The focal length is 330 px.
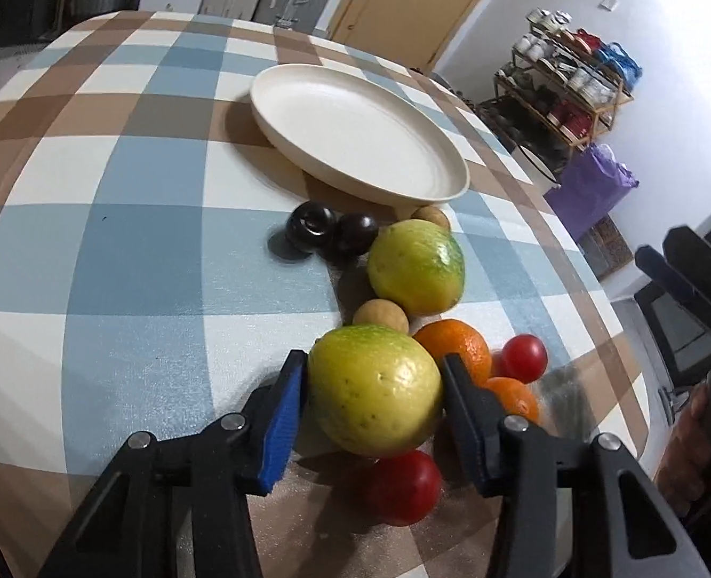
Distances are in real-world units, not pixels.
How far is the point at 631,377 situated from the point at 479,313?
0.271 m

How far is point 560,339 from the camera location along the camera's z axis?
0.238 meters

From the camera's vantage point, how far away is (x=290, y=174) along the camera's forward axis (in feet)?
0.664

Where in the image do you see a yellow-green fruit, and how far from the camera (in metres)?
(375, 388), 0.096 metres

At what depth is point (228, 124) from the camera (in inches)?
8.10

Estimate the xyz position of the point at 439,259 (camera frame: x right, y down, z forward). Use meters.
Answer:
(0.037, -0.013, 0.143)

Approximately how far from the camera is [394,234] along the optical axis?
0.493 feet

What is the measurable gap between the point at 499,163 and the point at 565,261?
0.175 metres

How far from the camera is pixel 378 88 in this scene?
0.982 feet

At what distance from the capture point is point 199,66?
23.9cm

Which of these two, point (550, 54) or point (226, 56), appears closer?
point (226, 56)

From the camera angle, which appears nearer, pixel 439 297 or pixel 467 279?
pixel 439 297

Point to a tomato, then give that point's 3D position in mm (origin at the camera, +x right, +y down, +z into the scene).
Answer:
(402,484), at (15, 69, 99)

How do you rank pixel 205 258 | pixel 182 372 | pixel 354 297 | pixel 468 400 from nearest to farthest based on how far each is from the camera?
pixel 468 400
pixel 182 372
pixel 205 258
pixel 354 297

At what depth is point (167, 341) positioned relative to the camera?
11.6 centimetres

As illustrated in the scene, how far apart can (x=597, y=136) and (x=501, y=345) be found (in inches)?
66.31

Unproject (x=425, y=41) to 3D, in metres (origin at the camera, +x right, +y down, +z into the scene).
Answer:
(0.512, -1.894, 1.959)

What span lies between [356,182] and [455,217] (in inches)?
4.55

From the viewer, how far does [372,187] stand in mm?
184
